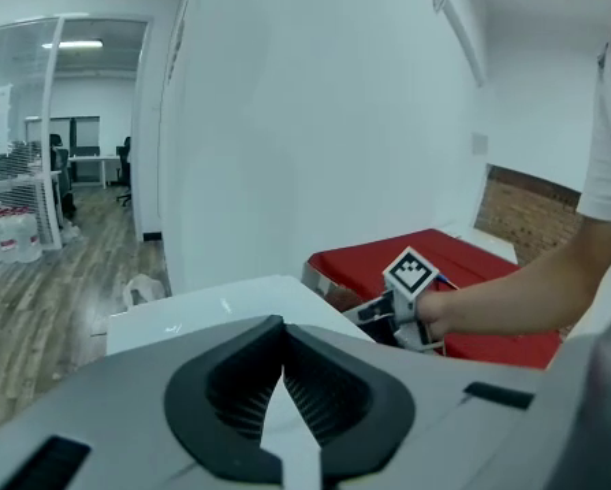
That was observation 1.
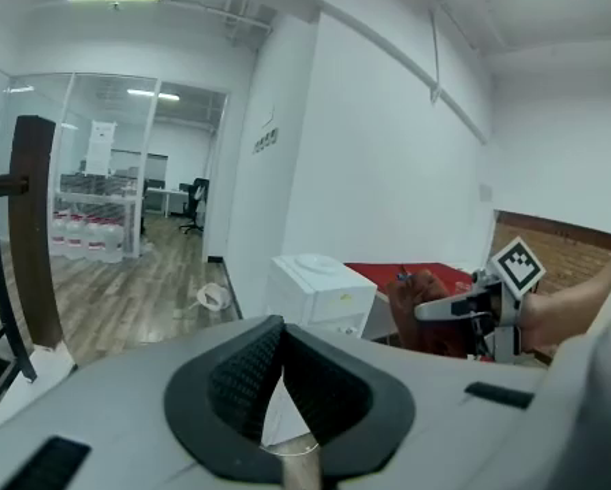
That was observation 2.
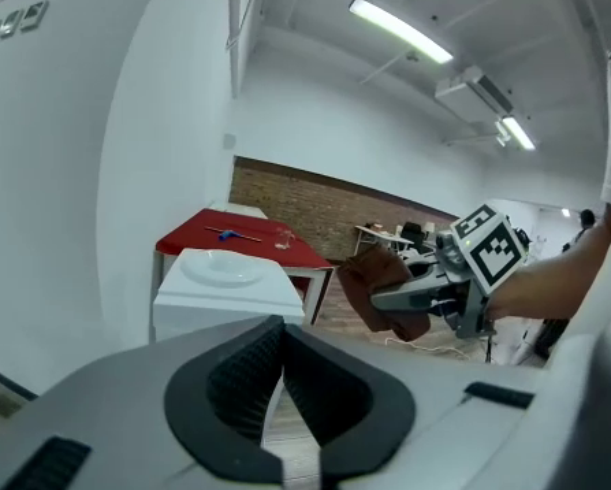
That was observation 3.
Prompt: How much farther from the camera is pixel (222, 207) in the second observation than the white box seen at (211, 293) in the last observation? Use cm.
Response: 220.3 centimetres

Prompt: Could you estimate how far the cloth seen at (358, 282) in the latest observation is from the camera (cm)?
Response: 27.0 centimetres

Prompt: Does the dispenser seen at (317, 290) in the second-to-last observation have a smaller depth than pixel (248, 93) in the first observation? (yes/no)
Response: no

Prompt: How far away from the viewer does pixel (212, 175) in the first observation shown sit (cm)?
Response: 38.7 centimetres

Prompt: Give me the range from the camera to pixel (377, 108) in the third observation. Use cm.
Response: 289.4 centimetres

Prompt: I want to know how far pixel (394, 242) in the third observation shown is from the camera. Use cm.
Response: 303.0 centimetres

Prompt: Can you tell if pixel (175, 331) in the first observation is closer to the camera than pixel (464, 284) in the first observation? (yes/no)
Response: yes

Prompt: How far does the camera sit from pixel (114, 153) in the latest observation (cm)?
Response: 31.8 centimetres

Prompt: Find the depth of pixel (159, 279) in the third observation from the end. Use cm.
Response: 143.5 centimetres

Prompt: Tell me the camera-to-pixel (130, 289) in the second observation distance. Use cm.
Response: 155.7 centimetres

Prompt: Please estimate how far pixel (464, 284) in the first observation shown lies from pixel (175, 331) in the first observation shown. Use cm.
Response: 86.1 centimetres

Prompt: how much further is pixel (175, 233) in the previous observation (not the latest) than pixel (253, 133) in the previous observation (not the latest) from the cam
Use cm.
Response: 197.1 centimetres

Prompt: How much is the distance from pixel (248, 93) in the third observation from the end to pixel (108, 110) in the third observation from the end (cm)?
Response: 570.4 centimetres

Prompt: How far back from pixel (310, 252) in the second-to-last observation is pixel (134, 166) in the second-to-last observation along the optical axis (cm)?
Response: 86.7 centimetres

